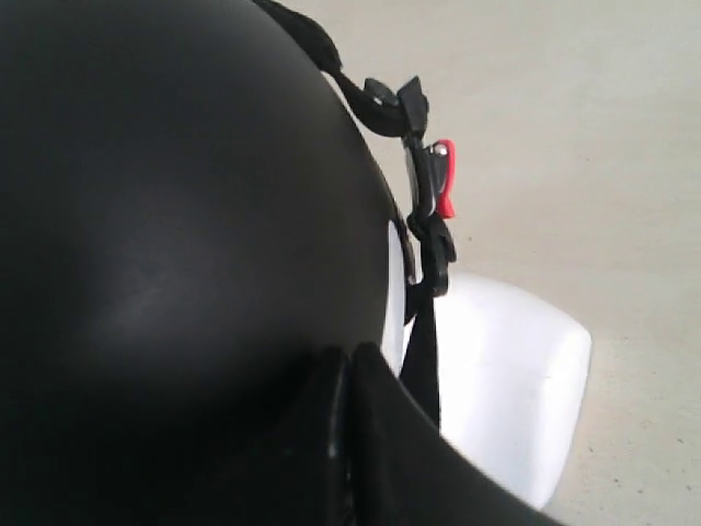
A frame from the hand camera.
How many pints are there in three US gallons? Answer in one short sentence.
There are 24 US pints in three US gallons.
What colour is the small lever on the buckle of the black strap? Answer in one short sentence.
The small lever on the buckle is red.
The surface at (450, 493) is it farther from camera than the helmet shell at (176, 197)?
Nope
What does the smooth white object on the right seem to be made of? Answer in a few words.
Hard, smooth plastic
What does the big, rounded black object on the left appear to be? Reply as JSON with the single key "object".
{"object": "helmet"}
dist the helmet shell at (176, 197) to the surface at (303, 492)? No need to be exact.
About 6 centimeters
